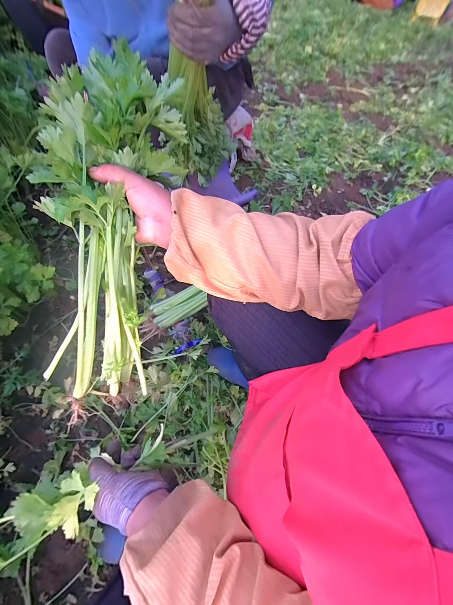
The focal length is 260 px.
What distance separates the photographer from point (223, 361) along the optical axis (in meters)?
0.75

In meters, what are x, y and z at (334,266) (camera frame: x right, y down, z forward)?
(0.123, -0.042, 0.302)

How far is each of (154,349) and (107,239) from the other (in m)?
0.55

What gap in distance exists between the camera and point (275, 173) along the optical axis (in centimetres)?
125.4

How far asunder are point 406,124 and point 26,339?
2089mm

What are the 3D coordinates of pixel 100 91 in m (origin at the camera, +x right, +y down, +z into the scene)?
(-0.163, -0.272, 0.341)

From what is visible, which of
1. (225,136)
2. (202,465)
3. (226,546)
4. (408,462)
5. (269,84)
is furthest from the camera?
(269,84)

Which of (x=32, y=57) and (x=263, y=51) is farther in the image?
(x=263, y=51)

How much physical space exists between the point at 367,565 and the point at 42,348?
0.95 m

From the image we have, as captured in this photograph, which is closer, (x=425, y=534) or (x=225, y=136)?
(x=425, y=534)

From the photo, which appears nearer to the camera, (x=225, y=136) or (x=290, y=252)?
(x=290, y=252)

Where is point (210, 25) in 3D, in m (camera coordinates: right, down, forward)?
(-0.027, -0.463, 0.441)

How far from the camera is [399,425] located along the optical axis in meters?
0.17

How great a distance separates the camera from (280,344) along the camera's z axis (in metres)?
0.41

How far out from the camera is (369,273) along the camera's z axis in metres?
0.28

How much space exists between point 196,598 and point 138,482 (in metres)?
0.15

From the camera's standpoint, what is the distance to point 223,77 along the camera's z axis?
856mm

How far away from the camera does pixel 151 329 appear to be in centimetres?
59.6

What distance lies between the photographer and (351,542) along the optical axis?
148 mm

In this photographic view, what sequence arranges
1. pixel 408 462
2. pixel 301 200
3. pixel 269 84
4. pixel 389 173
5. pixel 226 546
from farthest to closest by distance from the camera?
pixel 269 84, pixel 389 173, pixel 301 200, pixel 226 546, pixel 408 462

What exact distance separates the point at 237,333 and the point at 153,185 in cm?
25.3

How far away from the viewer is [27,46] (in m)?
1.16

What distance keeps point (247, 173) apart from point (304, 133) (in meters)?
0.45
